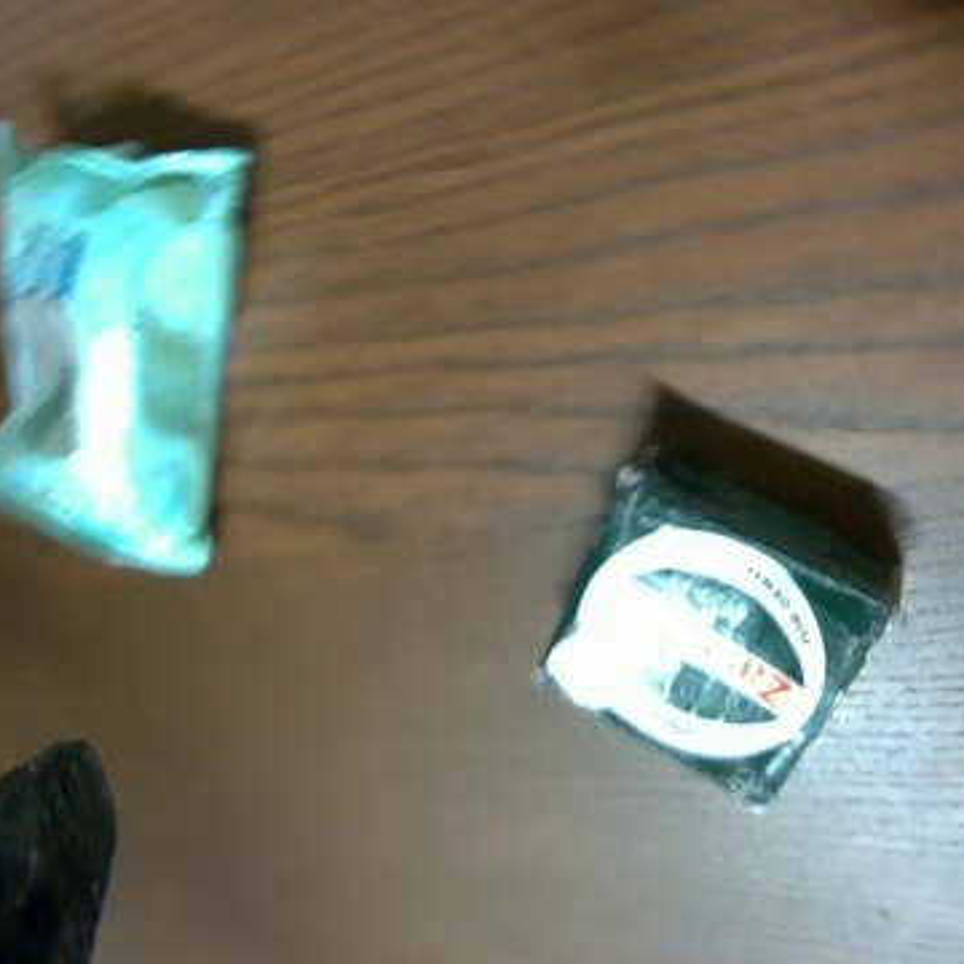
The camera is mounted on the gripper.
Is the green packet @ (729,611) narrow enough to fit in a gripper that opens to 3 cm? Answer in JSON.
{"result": false}
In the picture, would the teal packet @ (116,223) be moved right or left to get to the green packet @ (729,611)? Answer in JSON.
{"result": "right"}
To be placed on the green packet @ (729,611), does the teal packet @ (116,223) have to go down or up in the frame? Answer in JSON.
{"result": "down"}
